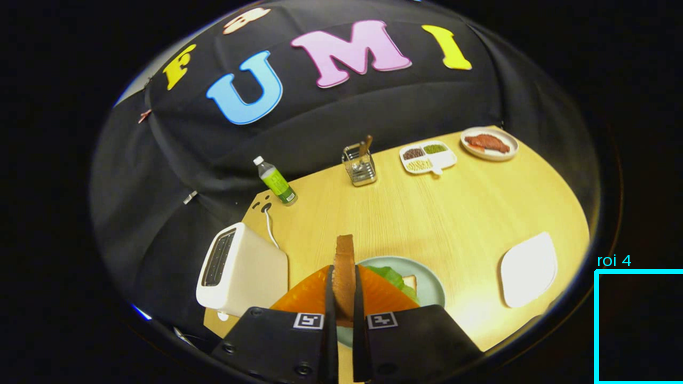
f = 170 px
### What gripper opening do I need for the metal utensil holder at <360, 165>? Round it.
3 inches

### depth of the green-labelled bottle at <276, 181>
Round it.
21 inches

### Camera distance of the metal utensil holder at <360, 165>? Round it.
18 inches

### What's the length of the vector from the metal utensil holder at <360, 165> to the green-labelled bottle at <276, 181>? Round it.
11 inches

